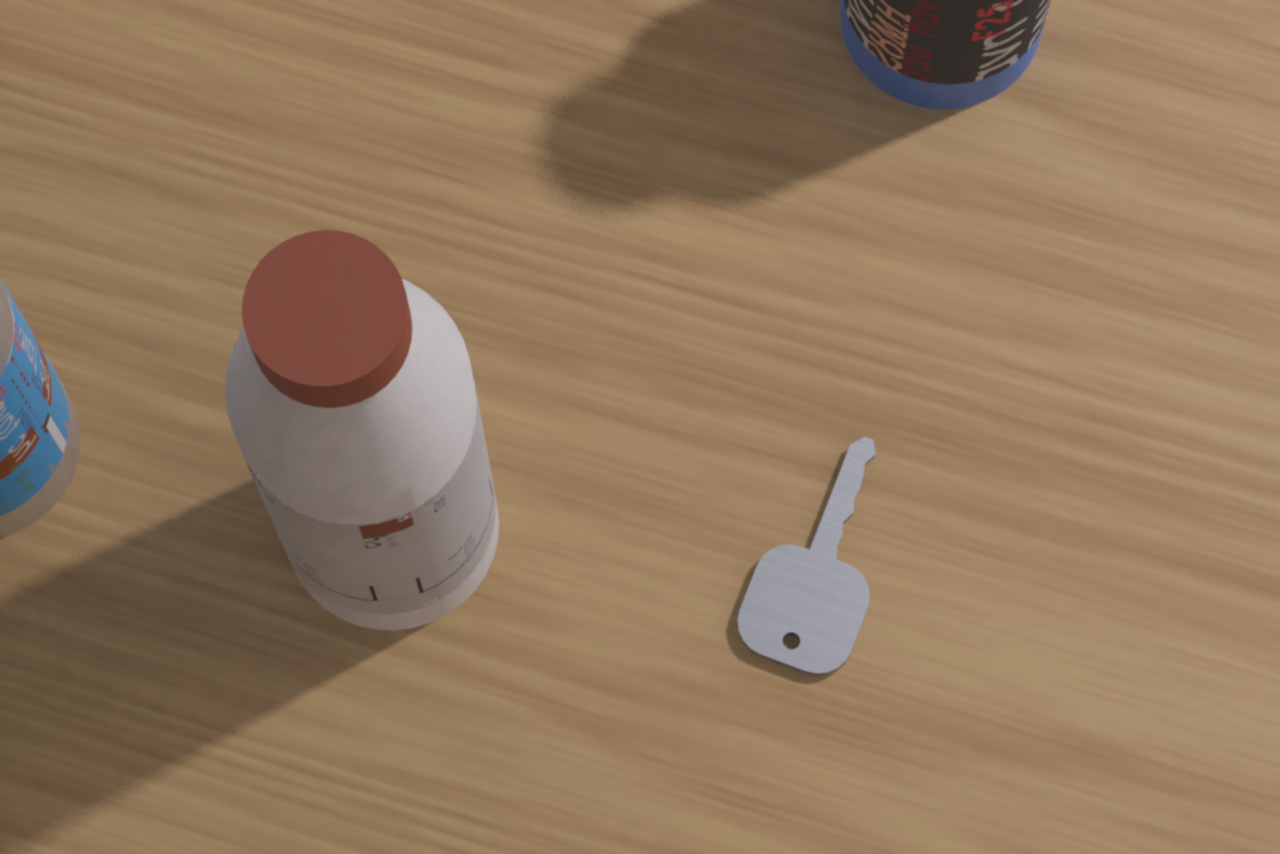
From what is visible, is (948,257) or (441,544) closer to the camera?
(441,544)

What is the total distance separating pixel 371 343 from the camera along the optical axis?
1.886 feet

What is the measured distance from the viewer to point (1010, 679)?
70.8 centimetres

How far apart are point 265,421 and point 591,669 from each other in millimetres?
135

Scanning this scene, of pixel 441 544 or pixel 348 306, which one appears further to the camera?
pixel 441 544

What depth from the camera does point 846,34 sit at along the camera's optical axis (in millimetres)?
749

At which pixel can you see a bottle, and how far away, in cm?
(362, 432), 59.7 cm

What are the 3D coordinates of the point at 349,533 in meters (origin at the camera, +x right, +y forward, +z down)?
(-0.058, 0.634, 0.021)

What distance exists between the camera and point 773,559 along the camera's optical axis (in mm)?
713

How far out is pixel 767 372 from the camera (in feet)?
2.395

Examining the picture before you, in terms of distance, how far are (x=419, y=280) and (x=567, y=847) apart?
0.137 m

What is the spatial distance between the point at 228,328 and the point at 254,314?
159 mm

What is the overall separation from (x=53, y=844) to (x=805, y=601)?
0.174 metres

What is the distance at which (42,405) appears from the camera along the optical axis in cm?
68.3

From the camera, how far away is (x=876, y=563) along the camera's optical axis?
0.716m

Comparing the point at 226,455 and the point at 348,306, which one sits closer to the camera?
the point at 348,306

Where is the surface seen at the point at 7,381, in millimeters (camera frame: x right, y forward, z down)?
(-130, 654, -9)

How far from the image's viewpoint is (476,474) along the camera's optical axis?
653 millimetres
